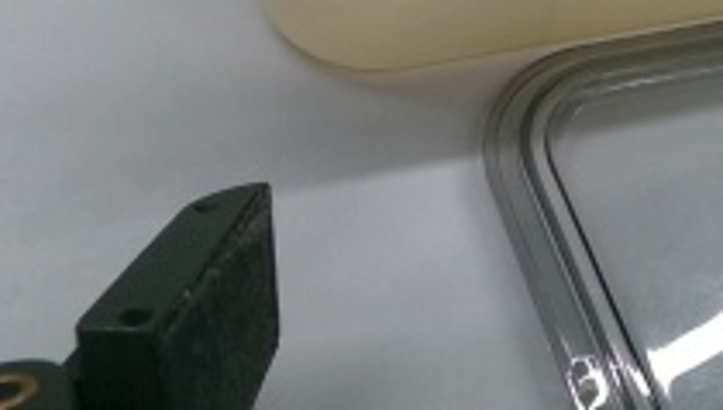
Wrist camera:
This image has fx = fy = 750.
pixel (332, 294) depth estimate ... 5.3 inches
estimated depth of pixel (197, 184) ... 5.8 inches
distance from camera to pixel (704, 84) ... 6.2 inches
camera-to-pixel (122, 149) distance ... 6.0 inches
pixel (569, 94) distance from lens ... 6.1 inches
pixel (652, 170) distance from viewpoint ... 5.7 inches
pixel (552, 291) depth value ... 5.2 inches
